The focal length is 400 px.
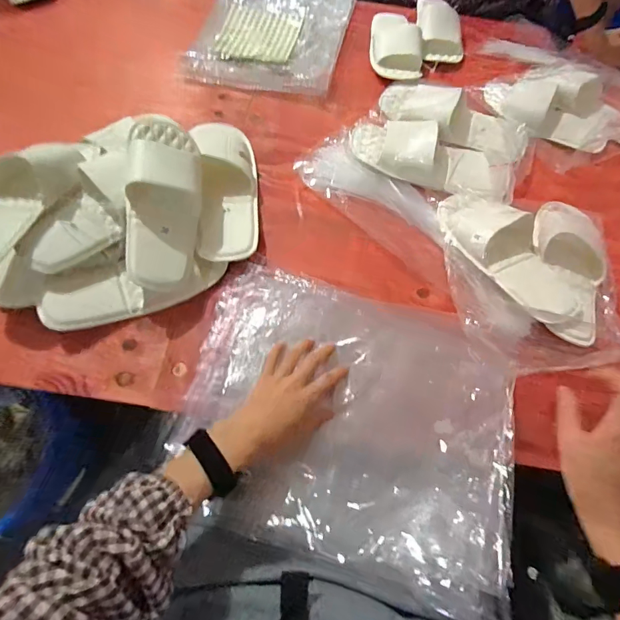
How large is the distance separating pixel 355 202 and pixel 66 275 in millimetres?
426

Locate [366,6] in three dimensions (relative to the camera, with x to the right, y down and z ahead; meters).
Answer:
(0.122, -0.649, 0.785)

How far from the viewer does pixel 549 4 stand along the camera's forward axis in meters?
0.797

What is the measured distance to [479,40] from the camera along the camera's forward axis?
0.765 meters

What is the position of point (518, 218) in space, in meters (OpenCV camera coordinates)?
(0.292, -0.129, 0.530)

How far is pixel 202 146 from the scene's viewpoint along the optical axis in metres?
0.565

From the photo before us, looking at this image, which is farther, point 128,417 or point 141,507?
point 128,417

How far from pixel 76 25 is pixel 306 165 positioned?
712 millimetres

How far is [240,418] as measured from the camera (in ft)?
1.374

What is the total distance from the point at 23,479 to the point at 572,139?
45.75 inches

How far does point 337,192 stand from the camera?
23.88 inches

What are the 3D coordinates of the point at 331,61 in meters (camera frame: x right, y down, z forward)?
(0.042, -0.459, 0.689)

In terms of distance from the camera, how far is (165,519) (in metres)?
0.355

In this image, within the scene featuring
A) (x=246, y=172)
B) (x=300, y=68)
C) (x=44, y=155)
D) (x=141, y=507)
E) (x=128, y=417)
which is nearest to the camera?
(x=141, y=507)

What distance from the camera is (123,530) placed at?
0.332 metres

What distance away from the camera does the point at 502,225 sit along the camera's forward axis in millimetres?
528

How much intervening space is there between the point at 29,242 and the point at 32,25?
64.6cm

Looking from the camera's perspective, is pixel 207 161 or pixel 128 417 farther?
pixel 128 417

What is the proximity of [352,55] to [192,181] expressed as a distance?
450mm

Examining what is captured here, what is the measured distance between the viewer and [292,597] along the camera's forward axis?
38.0 cm

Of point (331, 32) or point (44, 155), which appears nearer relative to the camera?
point (44, 155)

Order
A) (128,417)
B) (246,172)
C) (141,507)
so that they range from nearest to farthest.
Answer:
(141,507), (246,172), (128,417)

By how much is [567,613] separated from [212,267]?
702 mm
